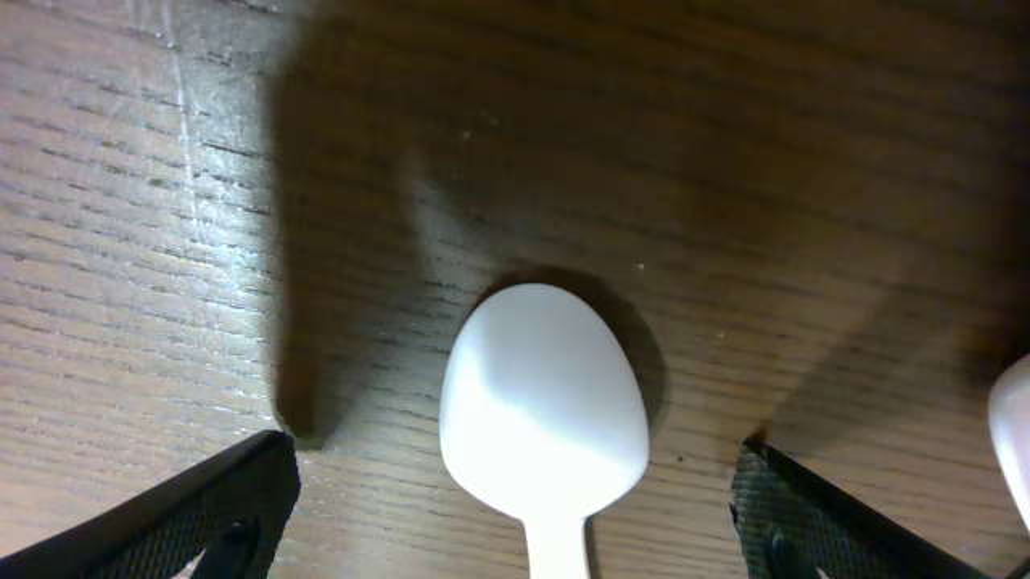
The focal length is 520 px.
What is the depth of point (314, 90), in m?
0.060
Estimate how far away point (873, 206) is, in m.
0.066
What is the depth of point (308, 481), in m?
0.109
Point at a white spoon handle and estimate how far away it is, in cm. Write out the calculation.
Location: (556, 539)
Edges: (528, 549), (585, 549)
Apparent size = 585 - 528 = 57 px
Physical size ~ 1.2 cm
Distance from the camera = focal length * physical size / apparent size = 520 * 1.2 / 57 = 10.9 cm
